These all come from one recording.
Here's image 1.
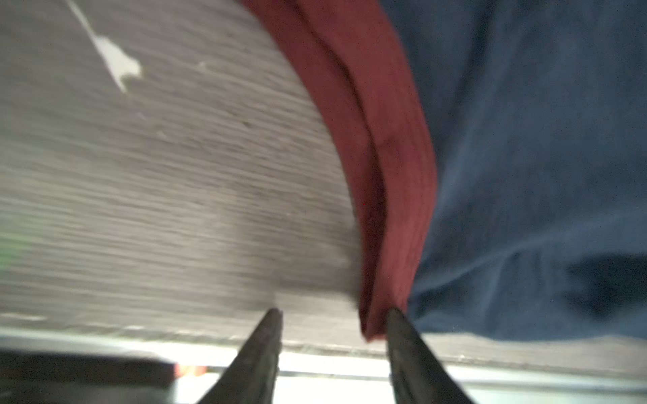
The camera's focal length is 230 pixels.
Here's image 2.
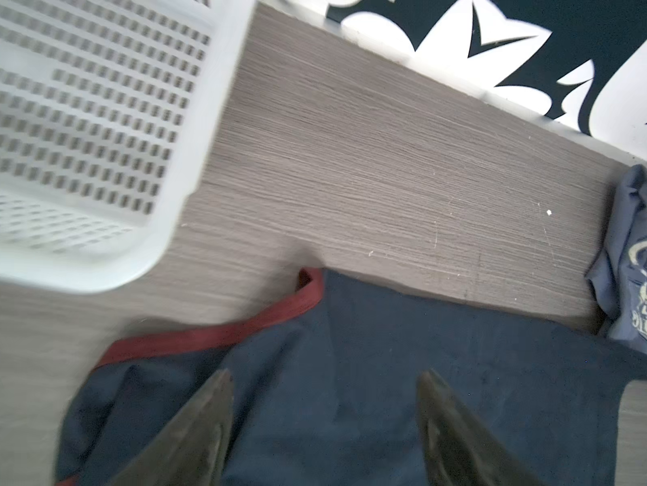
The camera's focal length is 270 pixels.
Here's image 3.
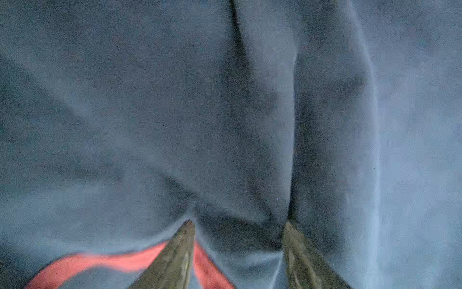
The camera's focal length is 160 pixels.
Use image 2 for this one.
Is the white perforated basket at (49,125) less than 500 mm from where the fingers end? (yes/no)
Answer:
yes
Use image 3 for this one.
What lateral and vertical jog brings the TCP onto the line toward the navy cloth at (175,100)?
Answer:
32 mm left and 66 mm up, then it's aligned.
